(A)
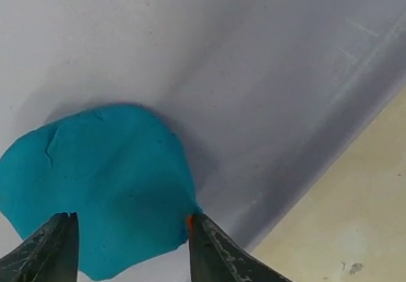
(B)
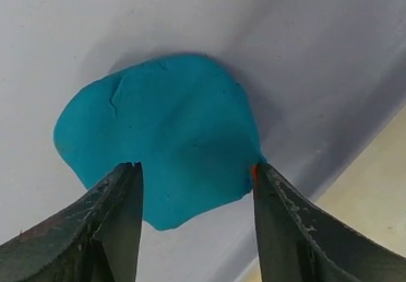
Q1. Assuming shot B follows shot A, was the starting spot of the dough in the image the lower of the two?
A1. yes

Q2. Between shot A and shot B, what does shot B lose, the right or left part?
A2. right

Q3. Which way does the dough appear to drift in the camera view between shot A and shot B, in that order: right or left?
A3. right

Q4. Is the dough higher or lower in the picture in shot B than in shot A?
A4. higher

